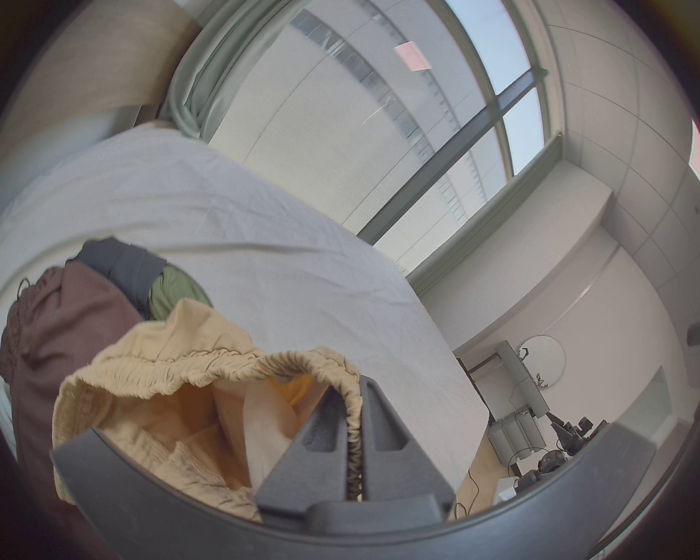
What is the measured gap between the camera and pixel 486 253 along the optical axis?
5.960 ft

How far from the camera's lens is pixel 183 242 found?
30.7cm

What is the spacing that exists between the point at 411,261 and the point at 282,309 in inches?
68.56

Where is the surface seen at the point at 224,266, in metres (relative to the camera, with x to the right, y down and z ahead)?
(-0.267, -0.030, 0.360)

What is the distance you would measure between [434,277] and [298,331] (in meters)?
1.931

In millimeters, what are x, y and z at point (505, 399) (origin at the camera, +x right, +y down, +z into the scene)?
(2014, 1526, 1725)

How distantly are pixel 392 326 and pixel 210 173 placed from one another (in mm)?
920

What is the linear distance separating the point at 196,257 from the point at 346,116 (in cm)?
114.0

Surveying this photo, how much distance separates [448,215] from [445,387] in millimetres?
1549

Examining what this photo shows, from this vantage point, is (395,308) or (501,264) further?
(501,264)

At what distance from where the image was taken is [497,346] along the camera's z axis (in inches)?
72.24

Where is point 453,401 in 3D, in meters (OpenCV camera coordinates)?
(0.438, 0.510, 0.644)

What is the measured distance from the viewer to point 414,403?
48.9 centimetres

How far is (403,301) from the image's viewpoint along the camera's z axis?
1075 mm

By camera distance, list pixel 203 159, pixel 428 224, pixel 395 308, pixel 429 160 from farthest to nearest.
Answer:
1. pixel 428 224
2. pixel 429 160
3. pixel 395 308
4. pixel 203 159

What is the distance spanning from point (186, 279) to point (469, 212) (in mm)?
2201

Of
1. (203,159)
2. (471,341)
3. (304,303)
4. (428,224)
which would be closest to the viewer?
(304,303)

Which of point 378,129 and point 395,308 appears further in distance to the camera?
point 378,129

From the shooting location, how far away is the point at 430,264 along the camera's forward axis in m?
1.831

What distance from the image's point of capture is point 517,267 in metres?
1.556

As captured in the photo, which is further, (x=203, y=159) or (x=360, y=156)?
(x=360, y=156)

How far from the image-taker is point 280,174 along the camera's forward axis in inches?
40.64

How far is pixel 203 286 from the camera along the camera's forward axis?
11.61 inches
